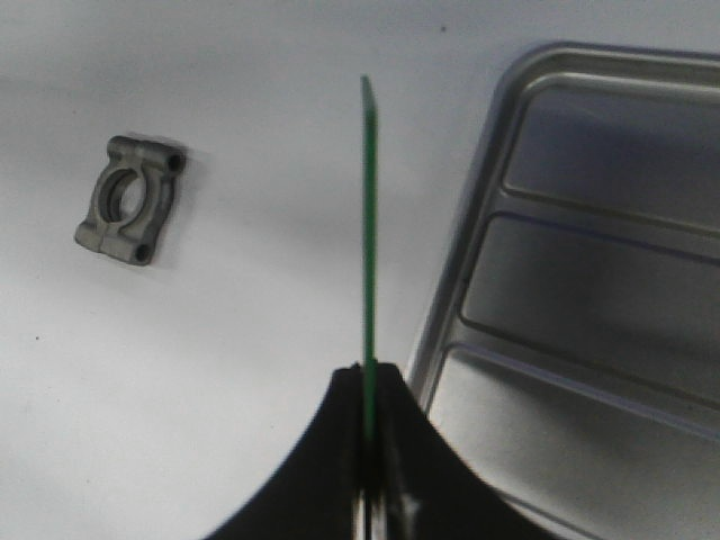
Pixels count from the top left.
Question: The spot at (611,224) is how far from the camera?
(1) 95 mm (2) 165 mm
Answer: 2

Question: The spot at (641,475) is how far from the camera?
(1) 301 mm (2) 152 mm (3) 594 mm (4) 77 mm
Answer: 2

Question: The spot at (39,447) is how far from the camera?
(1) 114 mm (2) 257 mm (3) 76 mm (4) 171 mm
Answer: 2

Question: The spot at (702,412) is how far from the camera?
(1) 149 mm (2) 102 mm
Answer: 1

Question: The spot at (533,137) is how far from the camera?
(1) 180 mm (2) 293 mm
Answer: 1

